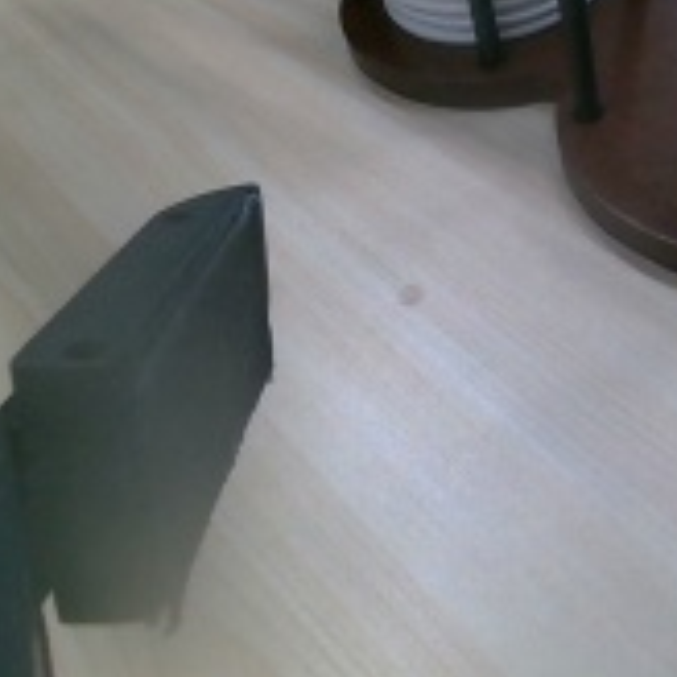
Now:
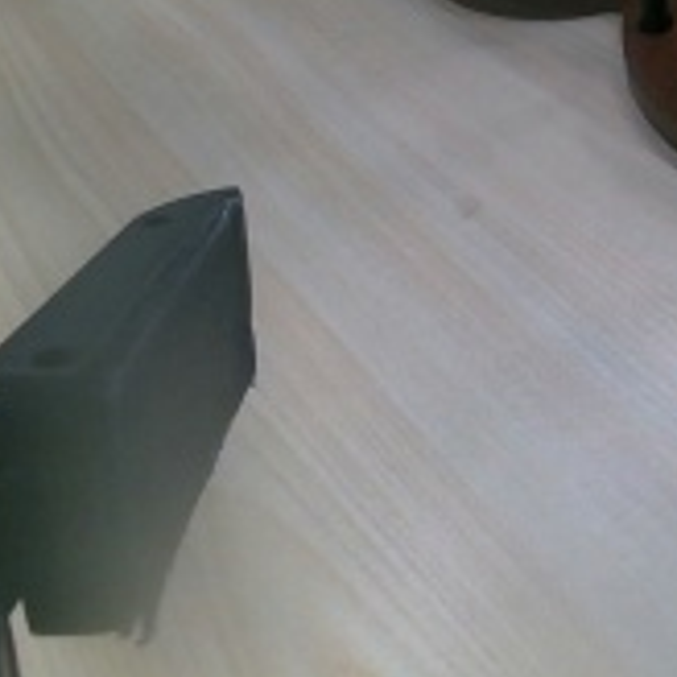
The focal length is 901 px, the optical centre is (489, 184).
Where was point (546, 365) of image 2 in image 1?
[490, 452]
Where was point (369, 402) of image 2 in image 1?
[313, 496]
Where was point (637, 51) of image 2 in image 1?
[571, 140]
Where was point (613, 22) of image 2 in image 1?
[546, 112]
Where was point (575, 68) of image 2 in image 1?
[512, 157]
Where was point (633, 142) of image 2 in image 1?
[569, 228]
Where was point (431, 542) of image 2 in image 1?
[378, 640]
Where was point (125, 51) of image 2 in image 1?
[63, 143]
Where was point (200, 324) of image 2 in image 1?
on the gripper
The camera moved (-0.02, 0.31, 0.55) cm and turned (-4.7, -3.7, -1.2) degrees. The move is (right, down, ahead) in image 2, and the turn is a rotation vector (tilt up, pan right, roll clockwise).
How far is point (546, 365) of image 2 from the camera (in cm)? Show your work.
Same point in image 1: (490, 452)
Lens distortion: small
With the camera's turn undone = (490, 452) rotated by (4.7, 3.7, 1.2) degrees = (543, 374)
Disparity in y = 374 - 365 = 9 px, too small to triangulate
Depth ≈ 17.7 cm
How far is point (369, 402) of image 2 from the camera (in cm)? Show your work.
Same point in image 1: (313, 496)
Lens distortion: small
With the camera's turn undone = (313, 496) rotated by (4.7, 3.7, 1.2) degrees = (371, 410)
Disparity in y = 410 - 402 = 8 px, too small to triangulate
Depth ≈ 18.0 cm
